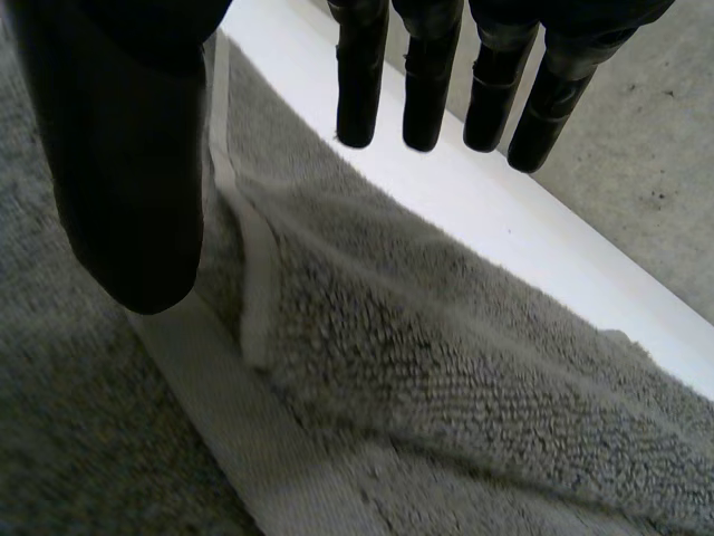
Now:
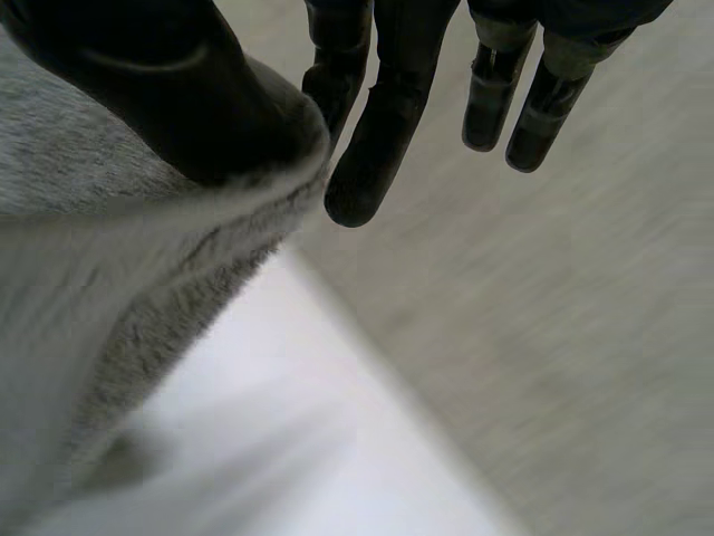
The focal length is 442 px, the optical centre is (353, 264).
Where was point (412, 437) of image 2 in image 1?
[696, 328]
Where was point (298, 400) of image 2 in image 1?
[590, 290]
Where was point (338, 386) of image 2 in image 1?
[611, 277]
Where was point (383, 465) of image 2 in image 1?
[689, 355]
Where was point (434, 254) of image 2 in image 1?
[700, 115]
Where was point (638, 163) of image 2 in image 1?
out of view
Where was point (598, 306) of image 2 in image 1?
out of view
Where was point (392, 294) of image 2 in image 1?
[638, 174]
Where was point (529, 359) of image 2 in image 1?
out of view
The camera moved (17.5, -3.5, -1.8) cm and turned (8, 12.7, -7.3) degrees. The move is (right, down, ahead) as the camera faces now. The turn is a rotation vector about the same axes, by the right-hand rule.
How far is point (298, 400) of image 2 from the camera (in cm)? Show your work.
Same point in image 1: (590, 290)
Lens distortion: small
Corrected for the turn = (590, 290) rotated by (-8, -12.7, 7.3) degrees = (471, 370)
Parallax in x = 471 − 298 = 173 px
Pixels from centre = 471 − 353 = 118 px
Depth = (focal length × move right − pixels from centre × move ahead) ÷ parallax = (442 × 17.5 − 118 × (-1.8)) ÷ 173 = (7735 − (-212.4)) ÷ 173 = 7947.4 ÷ 173 = 45.9 cm
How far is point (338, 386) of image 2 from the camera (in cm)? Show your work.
Same point in image 1: (611, 277)
Lens distortion: small
Corrected for the turn = (611, 277) rotated by (-8, -12.7, 7.3) degrees = (489, 360)
Parallax in x = 489 − 338 = 151 px
Pixels from centre = 489 − 353 = 136 px
Depth = (focal length × move right − pixels from centre × move ahead) ÷ parallax = (442 × 17.5 − 136 × (-1.8)) ÷ 151 = (7735 − (-244.8)) ÷ 151 = 7979.8 ÷ 151 = 52.8 cm
